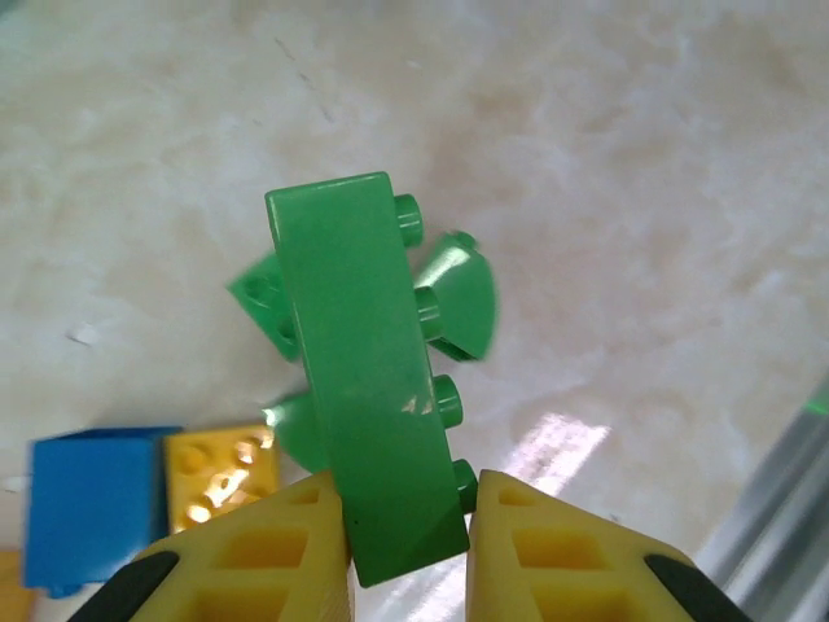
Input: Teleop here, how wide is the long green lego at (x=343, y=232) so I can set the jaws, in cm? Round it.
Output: The long green lego at (x=343, y=232): about 2 centimeters.
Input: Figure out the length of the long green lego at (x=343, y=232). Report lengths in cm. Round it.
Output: I'd say 6 centimeters.
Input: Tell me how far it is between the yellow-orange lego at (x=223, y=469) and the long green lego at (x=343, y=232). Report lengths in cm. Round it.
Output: I get 11 centimeters.
